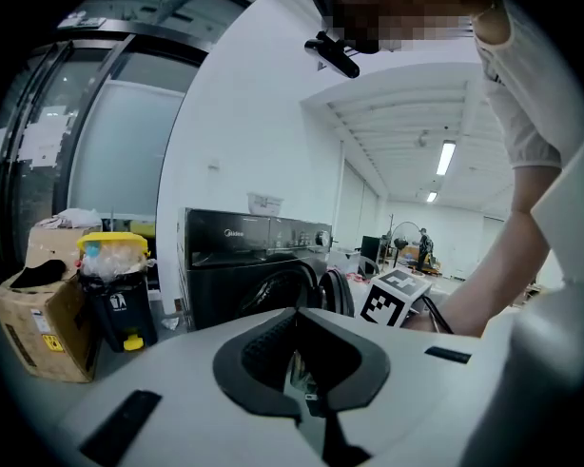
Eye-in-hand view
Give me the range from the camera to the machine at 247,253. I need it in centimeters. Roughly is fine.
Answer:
36 cm.
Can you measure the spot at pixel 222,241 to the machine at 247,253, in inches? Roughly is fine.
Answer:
3 in.
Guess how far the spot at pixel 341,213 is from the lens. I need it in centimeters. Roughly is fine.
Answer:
289 cm.
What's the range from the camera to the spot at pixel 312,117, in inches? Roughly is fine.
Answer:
65 in.
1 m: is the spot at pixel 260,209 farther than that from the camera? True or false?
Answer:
False.
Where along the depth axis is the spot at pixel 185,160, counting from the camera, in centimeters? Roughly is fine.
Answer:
85 cm.
